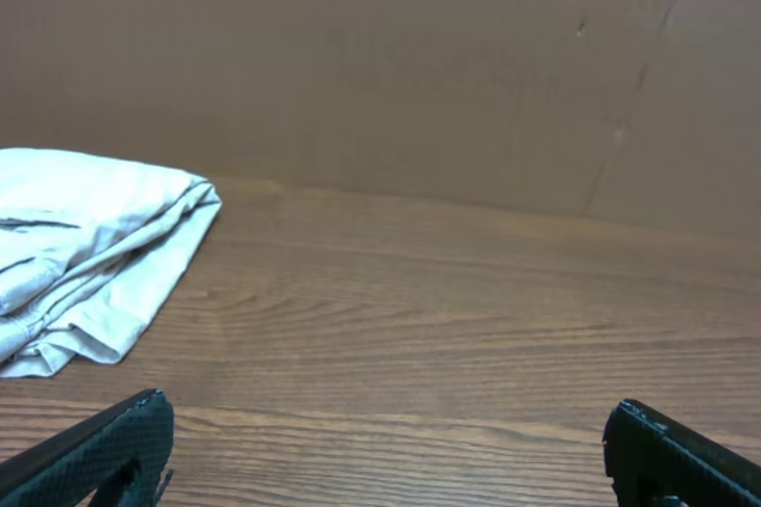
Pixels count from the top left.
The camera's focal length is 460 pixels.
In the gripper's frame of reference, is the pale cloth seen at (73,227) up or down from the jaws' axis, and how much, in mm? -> 64 mm down
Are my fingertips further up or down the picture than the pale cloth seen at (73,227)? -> down
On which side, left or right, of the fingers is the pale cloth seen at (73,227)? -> left
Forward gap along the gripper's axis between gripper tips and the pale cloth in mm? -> about 254 mm
